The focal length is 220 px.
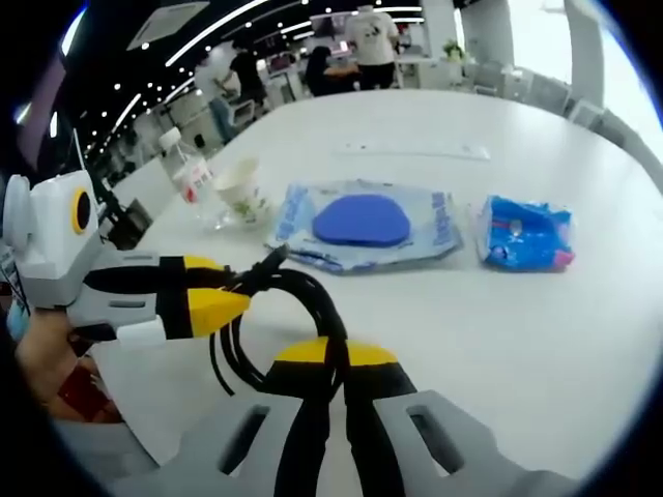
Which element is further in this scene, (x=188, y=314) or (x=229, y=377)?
(x=229, y=377)

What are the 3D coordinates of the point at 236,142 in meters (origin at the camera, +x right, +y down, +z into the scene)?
(-0.338, -0.349, 0.638)

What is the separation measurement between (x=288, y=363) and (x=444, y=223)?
19.9 centimetres

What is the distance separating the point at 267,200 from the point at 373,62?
2396 mm

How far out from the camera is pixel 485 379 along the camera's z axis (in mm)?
120

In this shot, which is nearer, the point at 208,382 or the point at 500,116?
the point at 208,382

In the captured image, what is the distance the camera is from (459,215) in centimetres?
23.2

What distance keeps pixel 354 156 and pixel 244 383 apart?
0.371 meters

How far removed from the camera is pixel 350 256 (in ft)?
0.743

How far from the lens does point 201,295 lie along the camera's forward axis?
0.379 ft

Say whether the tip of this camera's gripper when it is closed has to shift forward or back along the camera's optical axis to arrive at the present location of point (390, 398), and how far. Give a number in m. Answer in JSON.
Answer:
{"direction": "back", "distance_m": 0.072}

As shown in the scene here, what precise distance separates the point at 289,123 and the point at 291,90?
310.4 centimetres

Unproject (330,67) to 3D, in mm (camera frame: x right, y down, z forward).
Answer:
(-53, -1877, 1779)

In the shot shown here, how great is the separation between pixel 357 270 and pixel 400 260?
0.044 meters

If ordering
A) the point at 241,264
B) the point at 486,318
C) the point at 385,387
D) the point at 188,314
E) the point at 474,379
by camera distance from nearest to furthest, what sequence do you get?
1. the point at 385,387
2. the point at 188,314
3. the point at 474,379
4. the point at 486,318
5. the point at 241,264

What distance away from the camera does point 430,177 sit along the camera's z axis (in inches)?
11.39

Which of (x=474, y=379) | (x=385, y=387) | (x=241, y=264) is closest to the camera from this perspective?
(x=385, y=387)

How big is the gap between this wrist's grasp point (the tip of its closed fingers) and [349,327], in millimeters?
57

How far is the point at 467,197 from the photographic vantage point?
0.248m

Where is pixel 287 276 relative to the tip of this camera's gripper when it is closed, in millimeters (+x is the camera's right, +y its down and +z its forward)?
(-46, -32, 26)

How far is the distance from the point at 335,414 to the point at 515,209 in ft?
0.842

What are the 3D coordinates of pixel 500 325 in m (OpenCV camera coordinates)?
(0.145, 0.071, 0.143)

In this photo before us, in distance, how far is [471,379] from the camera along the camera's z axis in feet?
0.408

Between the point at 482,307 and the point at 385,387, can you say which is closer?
the point at 385,387

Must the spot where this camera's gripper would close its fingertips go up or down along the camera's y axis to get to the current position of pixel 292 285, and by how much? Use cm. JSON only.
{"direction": "up", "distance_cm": 2.6}

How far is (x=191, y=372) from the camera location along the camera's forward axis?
172mm

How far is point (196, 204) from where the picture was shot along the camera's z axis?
0.274 m
